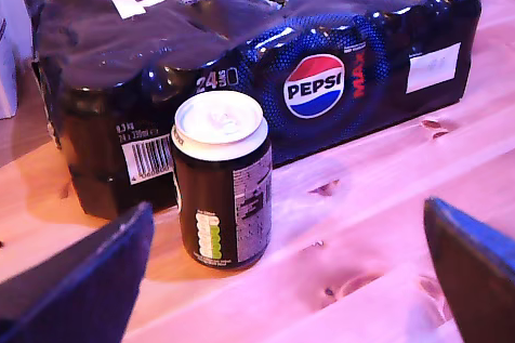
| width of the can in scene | 0.06 metres. |
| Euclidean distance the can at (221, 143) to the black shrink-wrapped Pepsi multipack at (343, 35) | 0.17 metres. |
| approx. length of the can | 0.12 metres. |
